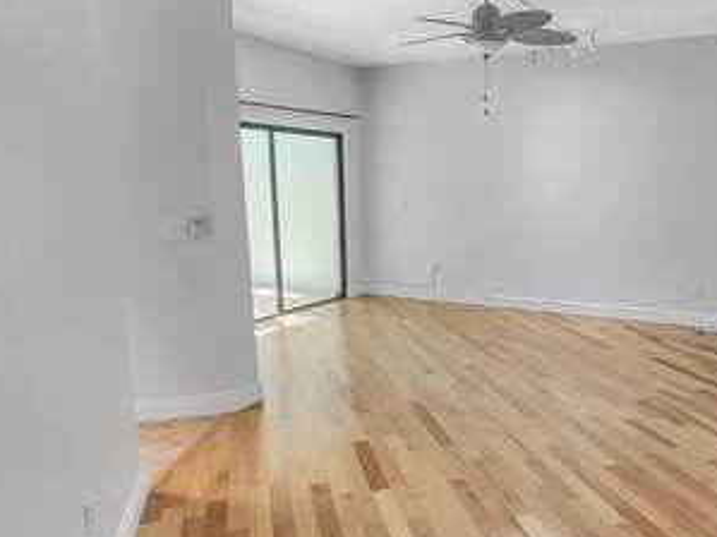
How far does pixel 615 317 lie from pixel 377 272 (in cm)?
301

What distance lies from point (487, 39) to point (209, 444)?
2.88 m

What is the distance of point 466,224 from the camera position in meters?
7.07

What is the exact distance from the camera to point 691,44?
555 centimetres

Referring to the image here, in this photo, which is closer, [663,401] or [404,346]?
[663,401]

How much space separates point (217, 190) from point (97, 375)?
1.74 metres

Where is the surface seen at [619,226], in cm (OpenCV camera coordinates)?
(271, -42, 607)

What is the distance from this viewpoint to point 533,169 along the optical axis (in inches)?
258

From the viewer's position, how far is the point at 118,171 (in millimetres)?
3662

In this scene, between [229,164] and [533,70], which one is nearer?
[229,164]

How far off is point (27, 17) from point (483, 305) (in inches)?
227

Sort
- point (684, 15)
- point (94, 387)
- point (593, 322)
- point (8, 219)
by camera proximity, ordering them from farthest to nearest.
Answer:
point (593, 322) → point (684, 15) → point (94, 387) → point (8, 219)

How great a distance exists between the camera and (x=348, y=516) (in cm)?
254

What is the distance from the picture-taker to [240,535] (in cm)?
247

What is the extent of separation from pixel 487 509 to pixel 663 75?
4889 millimetres

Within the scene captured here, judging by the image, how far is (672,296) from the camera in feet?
19.0

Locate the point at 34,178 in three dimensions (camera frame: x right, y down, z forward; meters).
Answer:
(-0.83, -0.22, 1.81)

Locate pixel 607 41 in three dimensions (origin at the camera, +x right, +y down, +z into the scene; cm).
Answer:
(241, -213, 584)

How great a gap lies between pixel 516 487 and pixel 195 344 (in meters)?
2.08

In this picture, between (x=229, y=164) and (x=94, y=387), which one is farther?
(x=229, y=164)

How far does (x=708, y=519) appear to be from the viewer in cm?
229

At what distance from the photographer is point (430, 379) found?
442cm

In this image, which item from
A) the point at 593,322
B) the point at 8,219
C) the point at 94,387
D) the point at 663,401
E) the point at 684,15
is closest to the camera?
the point at 8,219
